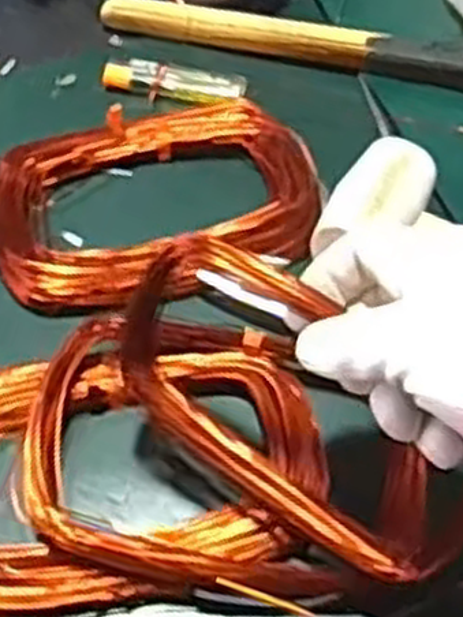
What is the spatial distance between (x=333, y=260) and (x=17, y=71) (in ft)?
1.05

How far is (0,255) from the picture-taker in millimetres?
558

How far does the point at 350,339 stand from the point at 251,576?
5.26 inches

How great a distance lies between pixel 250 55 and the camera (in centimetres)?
64.4

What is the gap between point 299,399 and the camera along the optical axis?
49.9 centimetres

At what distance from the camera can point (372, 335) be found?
0.38m

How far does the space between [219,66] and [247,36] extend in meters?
0.03

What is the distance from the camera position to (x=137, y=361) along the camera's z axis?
45.4cm

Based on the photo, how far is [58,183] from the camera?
1.925ft

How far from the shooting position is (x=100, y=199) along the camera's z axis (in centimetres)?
59.5

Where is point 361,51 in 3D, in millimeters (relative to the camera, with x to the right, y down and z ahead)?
(81, -160, 632)

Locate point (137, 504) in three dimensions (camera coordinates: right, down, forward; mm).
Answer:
(-44, 89, 495)

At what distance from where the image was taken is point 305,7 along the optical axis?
0.69 m

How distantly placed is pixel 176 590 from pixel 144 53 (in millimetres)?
335

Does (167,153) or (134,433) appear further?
(167,153)

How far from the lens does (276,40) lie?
63.5 centimetres

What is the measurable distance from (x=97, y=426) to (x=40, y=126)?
21.1cm

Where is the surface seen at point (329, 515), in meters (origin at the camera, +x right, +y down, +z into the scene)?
(0.041, 0.084, 0.446)

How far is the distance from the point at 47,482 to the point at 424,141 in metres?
0.29
